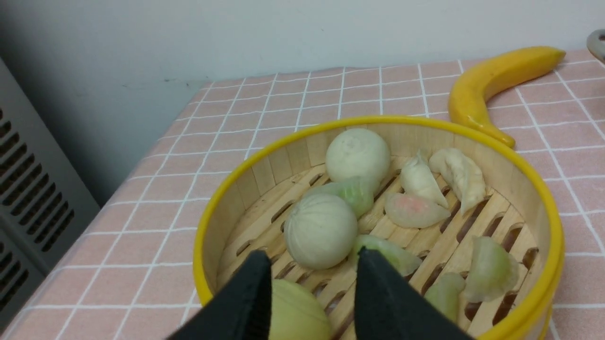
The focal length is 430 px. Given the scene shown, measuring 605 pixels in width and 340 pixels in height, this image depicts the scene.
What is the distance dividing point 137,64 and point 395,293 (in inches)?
26.36

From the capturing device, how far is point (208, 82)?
65.1cm

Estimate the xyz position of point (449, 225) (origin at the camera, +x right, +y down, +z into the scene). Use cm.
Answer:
(10.9, 3.8, 32.2)

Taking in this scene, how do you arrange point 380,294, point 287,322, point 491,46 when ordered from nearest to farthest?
point 380,294
point 287,322
point 491,46

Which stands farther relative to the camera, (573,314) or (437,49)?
(437,49)

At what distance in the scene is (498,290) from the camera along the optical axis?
9.98 inches

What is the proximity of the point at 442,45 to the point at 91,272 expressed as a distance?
1.584 ft

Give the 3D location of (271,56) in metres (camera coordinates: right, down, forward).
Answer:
(-0.047, -0.171, 0.616)

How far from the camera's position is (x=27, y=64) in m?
0.708

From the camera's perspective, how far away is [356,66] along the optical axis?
1.971ft

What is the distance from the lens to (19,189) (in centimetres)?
65.8

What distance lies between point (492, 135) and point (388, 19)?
0.241 meters

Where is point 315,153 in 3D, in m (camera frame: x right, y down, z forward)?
(0.010, -0.021, 0.400)

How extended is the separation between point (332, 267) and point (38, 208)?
59.5 centimetres

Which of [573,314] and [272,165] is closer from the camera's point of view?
[573,314]

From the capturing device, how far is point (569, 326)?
0.256m

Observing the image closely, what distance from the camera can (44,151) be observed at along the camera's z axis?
2.322ft

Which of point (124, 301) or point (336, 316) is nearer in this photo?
point (336, 316)

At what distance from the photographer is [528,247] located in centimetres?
28.8

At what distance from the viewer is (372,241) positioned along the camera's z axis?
1.003 feet

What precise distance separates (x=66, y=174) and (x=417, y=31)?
2.055ft

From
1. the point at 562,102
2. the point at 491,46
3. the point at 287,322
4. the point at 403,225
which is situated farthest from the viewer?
the point at 491,46

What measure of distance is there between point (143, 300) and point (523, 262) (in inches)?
10.83
